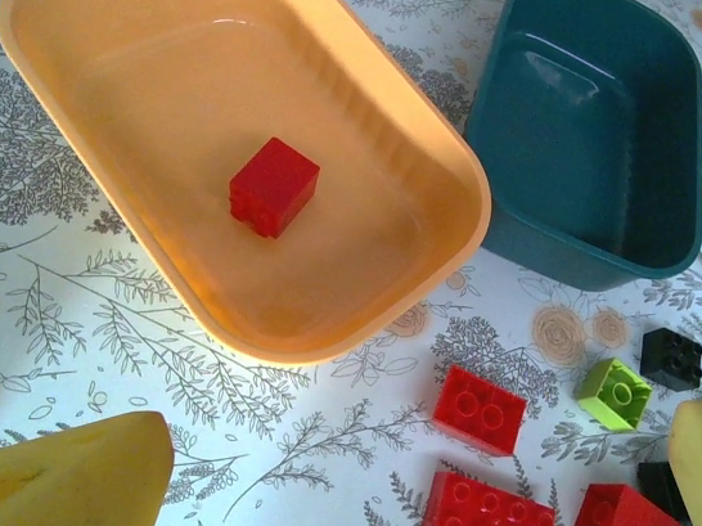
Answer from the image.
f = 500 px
1. Setting something down next to the small red plastic brick at x=274, y=184 but not between the small red plastic brick at x=274, y=184 and the long red lego at x=477, y=412, which side of the small red plastic brick at x=274, y=184 should it go, right or left?
left
2. To switch this shot from landscape to portrait, suppose you rotate it a quarter turn to the left, counterclockwise. Would the small red plastic brick at x=274, y=184 then sit below or above the long red lego at x=477, y=412?
below
3. Which half of the frame is the worse place to drop a tool that must not touch the part of the shallow orange plastic bin at x=171, y=54, right or left?
left
4. Is it a mistake to think the dark teal bin at x=583, y=131 is larger in real life than the long red lego at x=477, y=412?
no
5. When resizing the outline of the dark teal bin at x=583, y=131 to match the long red lego at x=477, y=412, would a scale factor below 1 be an error?
no
